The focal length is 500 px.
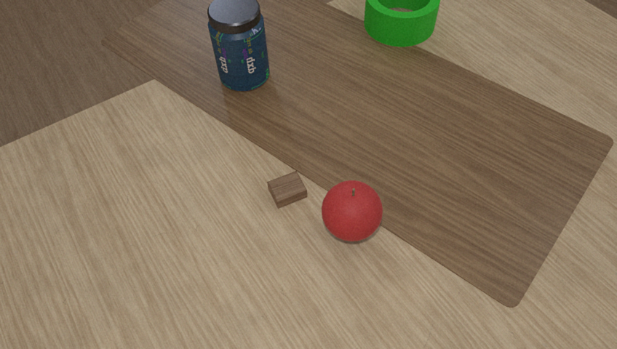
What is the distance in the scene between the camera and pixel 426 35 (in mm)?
701

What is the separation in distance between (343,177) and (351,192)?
8.2cm

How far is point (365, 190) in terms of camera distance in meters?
0.494

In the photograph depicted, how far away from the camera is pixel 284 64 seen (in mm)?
686

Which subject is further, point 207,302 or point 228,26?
point 228,26

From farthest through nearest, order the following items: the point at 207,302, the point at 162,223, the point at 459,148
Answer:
the point at 459,148, the point at 162,223, the point at 207,302

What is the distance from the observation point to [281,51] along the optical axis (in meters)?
0.701

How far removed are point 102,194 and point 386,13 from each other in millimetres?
425

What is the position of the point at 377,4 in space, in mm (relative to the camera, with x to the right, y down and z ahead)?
(93, -231, 680)

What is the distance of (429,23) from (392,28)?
0.053m

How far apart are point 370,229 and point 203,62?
355 millimetres

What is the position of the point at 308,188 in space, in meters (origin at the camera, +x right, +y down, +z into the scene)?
(0.000, 0.016, 0.566)

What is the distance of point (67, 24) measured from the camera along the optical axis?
7.331 feet

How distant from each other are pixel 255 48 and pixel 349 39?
0.551 ft

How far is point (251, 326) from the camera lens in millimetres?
476

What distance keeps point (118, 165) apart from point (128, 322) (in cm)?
19.6

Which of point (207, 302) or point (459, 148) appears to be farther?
point (459, 148)

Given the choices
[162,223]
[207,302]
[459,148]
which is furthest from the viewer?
[459,148]

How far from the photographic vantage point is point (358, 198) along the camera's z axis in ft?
1.597

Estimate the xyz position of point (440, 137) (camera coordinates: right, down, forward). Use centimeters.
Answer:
(15.9, -4.4, 60.3)

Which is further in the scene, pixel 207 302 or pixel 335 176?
pixel 335 176

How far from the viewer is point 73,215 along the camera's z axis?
1.814 feet

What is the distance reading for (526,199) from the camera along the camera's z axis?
1.801 ft
